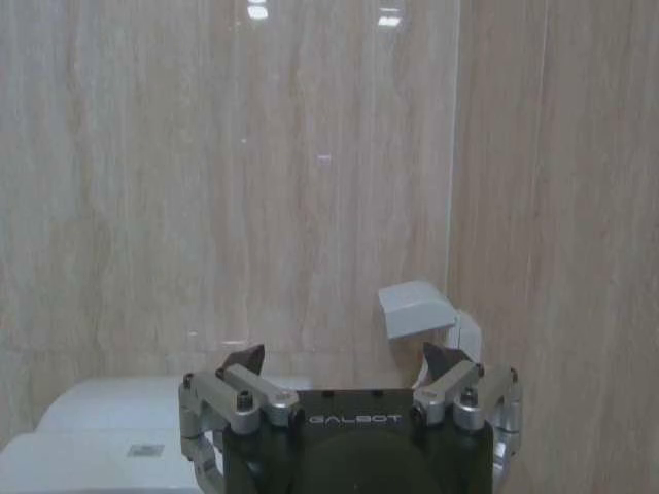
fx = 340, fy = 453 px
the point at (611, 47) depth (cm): 29.4
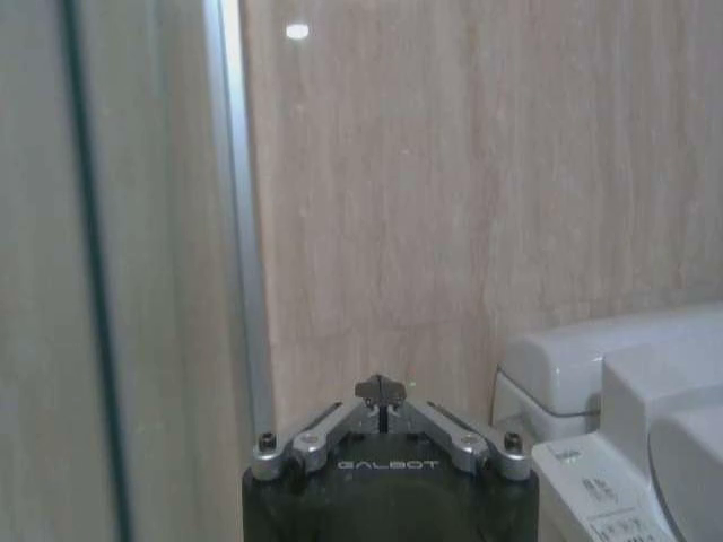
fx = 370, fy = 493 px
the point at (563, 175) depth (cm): 62.6
